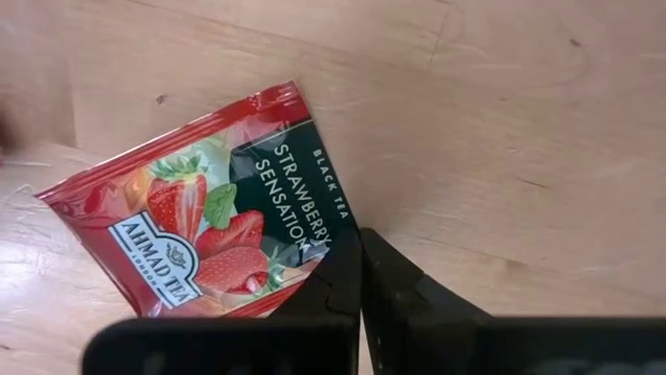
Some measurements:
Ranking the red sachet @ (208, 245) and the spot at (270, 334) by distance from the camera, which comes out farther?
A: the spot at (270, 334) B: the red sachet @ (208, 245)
B: the red sachet @ (208, 245)
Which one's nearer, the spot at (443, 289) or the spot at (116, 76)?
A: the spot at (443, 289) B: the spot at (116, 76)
A: the spot at (443, 289)
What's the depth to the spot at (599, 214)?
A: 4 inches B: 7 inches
A: 4 inches
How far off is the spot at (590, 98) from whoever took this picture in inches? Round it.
3 inches
